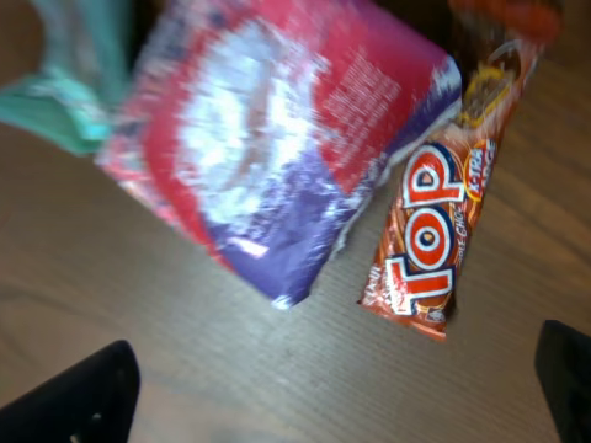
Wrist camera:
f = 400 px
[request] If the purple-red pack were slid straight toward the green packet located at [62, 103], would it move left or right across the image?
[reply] left
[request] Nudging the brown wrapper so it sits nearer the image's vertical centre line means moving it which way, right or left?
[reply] left
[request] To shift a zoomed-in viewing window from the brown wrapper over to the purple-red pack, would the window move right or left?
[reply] left
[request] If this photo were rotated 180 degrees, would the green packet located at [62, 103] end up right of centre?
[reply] yes
